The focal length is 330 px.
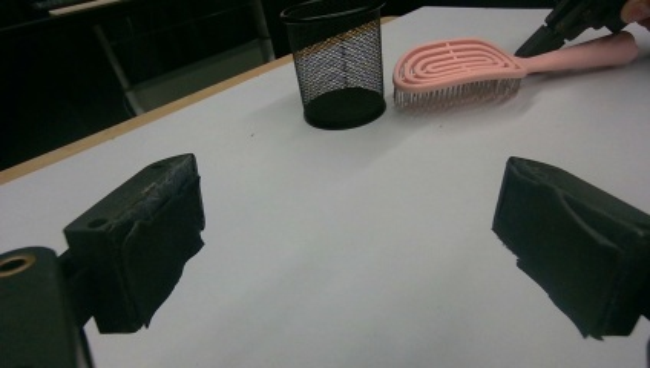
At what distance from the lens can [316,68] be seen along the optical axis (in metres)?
0.28

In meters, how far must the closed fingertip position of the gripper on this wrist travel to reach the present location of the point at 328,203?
0.12

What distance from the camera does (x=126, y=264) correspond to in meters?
0.07

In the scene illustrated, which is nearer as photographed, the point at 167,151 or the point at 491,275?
the point at 491,275

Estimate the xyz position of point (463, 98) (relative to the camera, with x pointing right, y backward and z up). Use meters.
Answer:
(0.137, -0.327, 0.084)

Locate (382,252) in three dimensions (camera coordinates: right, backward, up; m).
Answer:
(0.032, -0.188, -0.038)

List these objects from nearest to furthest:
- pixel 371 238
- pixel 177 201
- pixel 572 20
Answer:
1. pixel 177 201
2. pixel 371 238
3. pixel 572 20

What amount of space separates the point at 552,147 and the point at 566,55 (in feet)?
0.46

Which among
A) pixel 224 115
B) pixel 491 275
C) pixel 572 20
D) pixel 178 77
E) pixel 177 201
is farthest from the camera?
pixel 178 77

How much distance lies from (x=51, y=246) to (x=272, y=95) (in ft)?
0.87

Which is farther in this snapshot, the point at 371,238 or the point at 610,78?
the point at 610,78

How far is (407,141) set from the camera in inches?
10.94

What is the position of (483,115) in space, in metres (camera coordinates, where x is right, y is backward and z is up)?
(0.141, -0.295, 0.061)

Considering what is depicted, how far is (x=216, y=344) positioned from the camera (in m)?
0.16

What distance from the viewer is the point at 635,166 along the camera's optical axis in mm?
214

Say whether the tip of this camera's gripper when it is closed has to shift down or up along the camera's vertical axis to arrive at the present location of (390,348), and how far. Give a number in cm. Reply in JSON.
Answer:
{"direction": "down", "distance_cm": 7.0}

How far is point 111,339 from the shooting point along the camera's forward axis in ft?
0.55

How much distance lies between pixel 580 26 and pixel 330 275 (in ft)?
1.04

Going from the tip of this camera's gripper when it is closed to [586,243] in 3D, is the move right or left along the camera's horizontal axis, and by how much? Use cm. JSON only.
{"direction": "right", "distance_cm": 4.1}

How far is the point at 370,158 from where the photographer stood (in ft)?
0.87

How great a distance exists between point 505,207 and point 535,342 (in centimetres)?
8.7

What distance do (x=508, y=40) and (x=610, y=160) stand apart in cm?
28.3

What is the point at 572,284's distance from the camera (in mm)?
69

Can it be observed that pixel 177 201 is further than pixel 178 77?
No

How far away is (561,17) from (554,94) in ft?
0.27

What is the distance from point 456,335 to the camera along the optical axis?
0.14 m

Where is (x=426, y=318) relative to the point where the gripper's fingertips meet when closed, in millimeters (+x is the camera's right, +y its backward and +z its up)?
(37, -41, -60)
